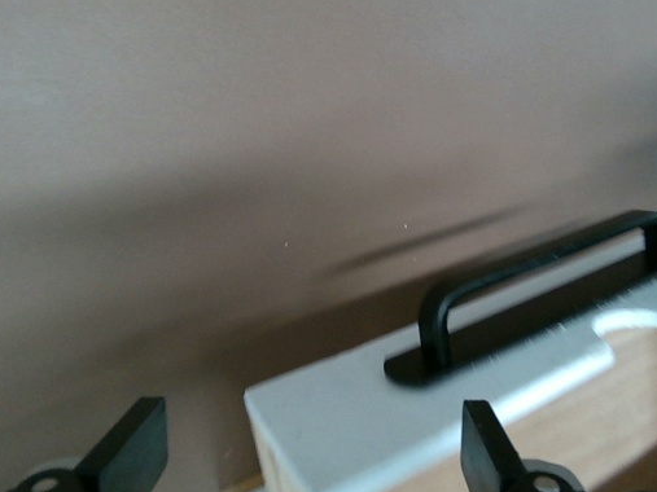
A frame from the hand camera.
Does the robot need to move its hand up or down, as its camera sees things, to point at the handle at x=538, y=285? Up.
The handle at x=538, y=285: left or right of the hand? Right.
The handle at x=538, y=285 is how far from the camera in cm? ~28.1 cm.
